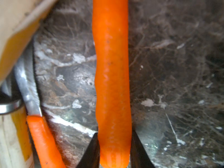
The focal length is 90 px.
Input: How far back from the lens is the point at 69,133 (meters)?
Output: The depth is 0.105 m.
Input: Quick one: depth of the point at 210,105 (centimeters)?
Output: Around 7.2 cm.
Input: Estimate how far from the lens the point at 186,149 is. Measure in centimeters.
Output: I'd say 9.6 cm.
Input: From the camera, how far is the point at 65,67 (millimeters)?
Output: Looks like 74 mm.
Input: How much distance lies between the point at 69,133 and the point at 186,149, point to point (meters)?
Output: Roughly 0.126 m in a straight line.
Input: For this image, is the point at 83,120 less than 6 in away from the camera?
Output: Yes
